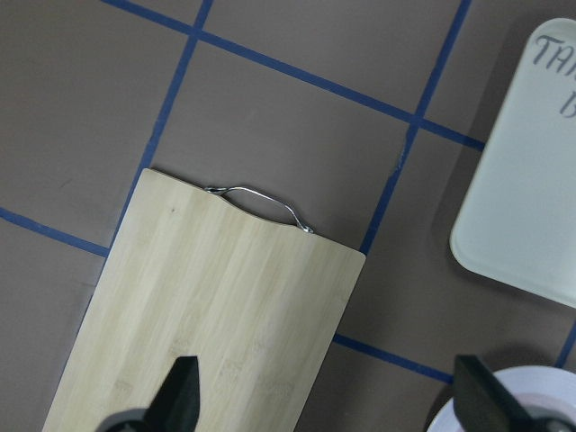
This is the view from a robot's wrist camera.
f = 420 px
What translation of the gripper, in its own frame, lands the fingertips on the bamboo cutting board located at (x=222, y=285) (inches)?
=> 3.3 inches left / 1.6 inches down / 10.2 inches forward.
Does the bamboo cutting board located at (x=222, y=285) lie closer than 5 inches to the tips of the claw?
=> Nope.
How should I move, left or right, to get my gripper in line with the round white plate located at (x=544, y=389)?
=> Right.
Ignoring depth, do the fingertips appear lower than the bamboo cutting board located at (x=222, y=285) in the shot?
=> Yep.
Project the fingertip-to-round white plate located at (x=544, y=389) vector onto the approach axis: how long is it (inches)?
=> 9.6 inches.
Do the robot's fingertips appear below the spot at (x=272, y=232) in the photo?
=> Yep.
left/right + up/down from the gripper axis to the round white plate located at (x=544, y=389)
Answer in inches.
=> 9.5 inches right / 5.6 inches down.
